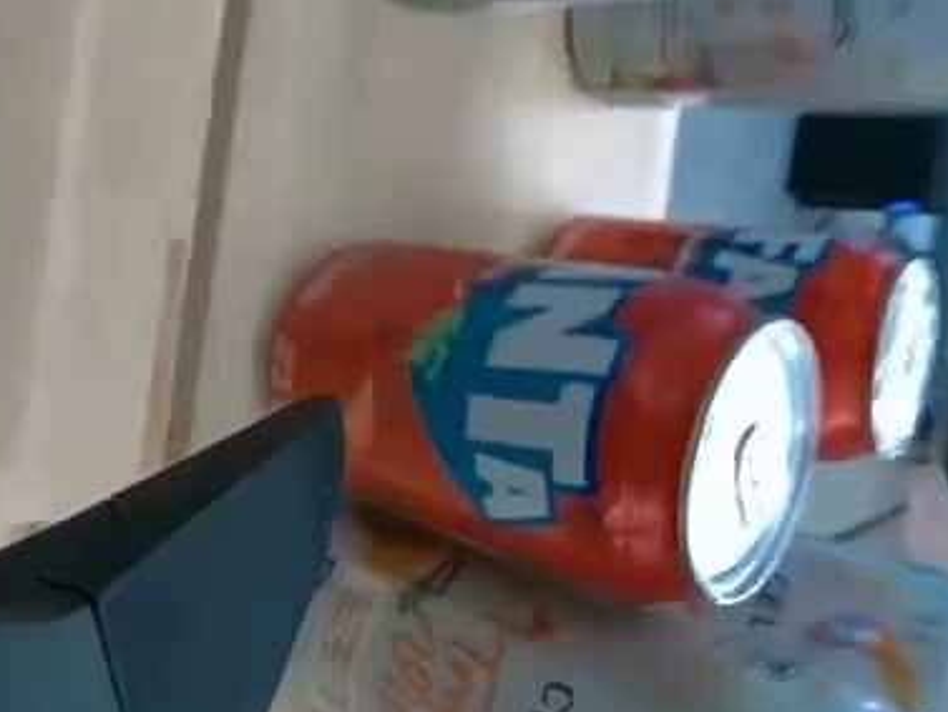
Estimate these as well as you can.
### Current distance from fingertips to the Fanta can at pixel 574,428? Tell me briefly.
Around 3.7 cm to the Fanta can at pixel 574,428.

